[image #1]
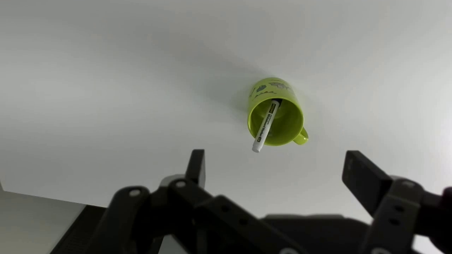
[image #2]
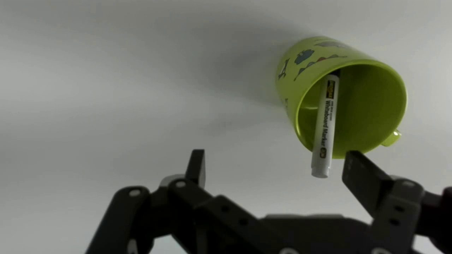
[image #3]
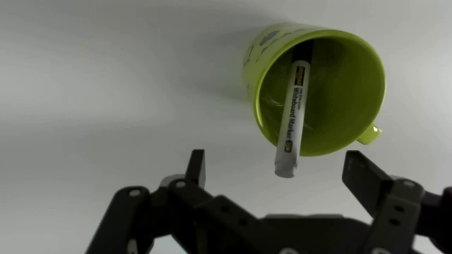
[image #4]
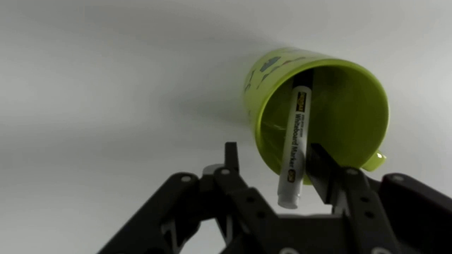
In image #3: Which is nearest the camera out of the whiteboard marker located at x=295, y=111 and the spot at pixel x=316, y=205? It's the whiteboard marker located at x=295, y=111.
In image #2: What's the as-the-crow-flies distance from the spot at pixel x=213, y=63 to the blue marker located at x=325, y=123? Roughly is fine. It comes to 13 cm.
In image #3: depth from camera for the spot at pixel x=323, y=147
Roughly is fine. Close to 19 cm.
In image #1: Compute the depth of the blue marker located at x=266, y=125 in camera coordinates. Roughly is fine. 40 cm.
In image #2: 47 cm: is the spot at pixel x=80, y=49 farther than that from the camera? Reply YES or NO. NO.
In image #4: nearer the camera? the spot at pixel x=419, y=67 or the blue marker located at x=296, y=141 Pretty sure it's the blue marker located at x=296, y=141.
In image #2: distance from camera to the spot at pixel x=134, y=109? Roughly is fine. About 30 cm.
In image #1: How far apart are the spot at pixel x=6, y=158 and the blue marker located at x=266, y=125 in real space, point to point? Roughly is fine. That's roughly 60 cm.
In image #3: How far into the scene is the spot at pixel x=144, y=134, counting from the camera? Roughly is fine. Around 28 cm.
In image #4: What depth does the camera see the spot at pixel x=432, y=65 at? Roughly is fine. Maybe 25 cm.
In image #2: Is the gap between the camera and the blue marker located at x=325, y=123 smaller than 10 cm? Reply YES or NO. NO.
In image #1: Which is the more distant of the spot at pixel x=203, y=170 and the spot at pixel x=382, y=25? The spot at pixel x=382, y=25 is further away.
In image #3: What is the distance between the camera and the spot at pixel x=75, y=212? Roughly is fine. Looks like 32 cm.
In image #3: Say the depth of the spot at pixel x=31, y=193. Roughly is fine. About 30 cm.
